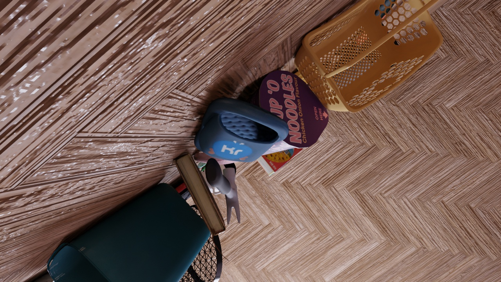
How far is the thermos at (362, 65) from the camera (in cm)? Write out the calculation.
Opposite edges: (325, 76), (370, 40)
Real size across the line of sight ≈ 15.9 cm
Apparent size = √((370 − 325)² + (76 − 40)²) = 58 px
Focal length ≈ 360 px
Depth = focal length × real size ÷ apparent size = 360 × 15.9 ÷ 58 = 98.7 cm
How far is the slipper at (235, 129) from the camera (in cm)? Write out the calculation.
Opposite edges: (197, 132), (288, 132)
Real size across the line of sight ≈ 12.2 cm
Apparent size = 288 − 197 = 91 px
Depth = focal length × real size ÷ apparent size = 360 × 12.2 ÷ 91 = 48.3 cm
